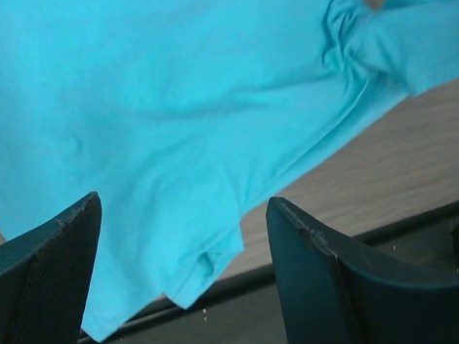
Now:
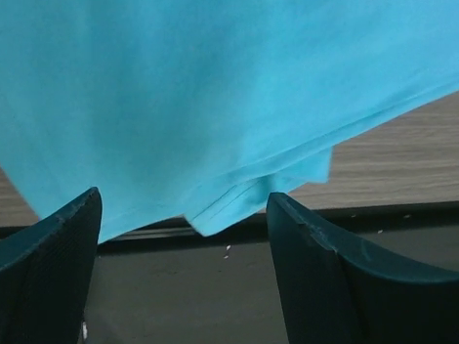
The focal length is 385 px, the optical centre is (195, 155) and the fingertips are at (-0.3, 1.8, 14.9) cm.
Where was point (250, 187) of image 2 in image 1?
[202, 265]
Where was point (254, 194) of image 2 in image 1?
[206, 270]
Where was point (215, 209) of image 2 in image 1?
[185, 286]
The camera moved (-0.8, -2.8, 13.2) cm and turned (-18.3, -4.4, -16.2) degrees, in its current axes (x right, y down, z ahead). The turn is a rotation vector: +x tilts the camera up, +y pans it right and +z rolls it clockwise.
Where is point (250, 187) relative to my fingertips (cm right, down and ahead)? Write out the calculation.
Match in image 1: (202, 265)
Lens distortion: small
Corrected for the turn = (202, 265) rotated by (18.3, 4.4, 16.2) degrees = (218, 143)
Shift in y = 143 - 187 = -44 px
Pixels from centre = 143 - 155 = -12 px
Depth = (focal length · move down - pixels from centre · move ahead) / shift = (385 · (-2.8) - (-12) · 13.2) / (-44) = (-1078 - (-158.4)) / (-44) = -919.6 / (-44) = 20.9 cm
Right of the camera = (x - centre x) · depth / focal length = (250 - 195) · 20.9 / 385 = 3.0 cm
Down from the camera = (y - centre y) · depth / focal length = (187 - 155) · 20.9 / 385 = 1.7 cm
From the fingertips = (right, down, depth) - fingertips = (3.0, 1.7, 20.9) - (-0.3, 1.8, 14.9) = (3.3, -0.1, 6.0) cm
Between the fingers? no
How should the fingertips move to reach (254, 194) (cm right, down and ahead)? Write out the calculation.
Match in image 1: (206, 270)
Lens distortion: small
Corrected for the turn = (206, 270) rotated by (18.3, 4.4, 16.2) degrees = (220, 148)
Shift in y = 148 - 194 = -46 px
Pixels from centre = 148 - 155 = -7 px
Depth = (focal length · move down - pixels from centre · move ahead) / shift = (385 · (-2.8) - (-7) · 13.2) / (-46) = (-1078 - (-92.4)) / (-46) = -985.6 / (-46) = 21.4 cm
Right of the camera = (x - centre x) · depth / focal length = (254 - 195) · 21.4 / 385 = 3.3 cm
Down from the camera = (y - centre y) · depth / focal length = (194 - 155) · 21.4 / 385 = 2.2 cm
From the fingertips = (right, down, depth) - fingertips = (3.3, 2.2, 21.4) - (-0.3, 1.8, 14.9) = (3.6, 0.4, 6.5) cm
Between the fingers? no
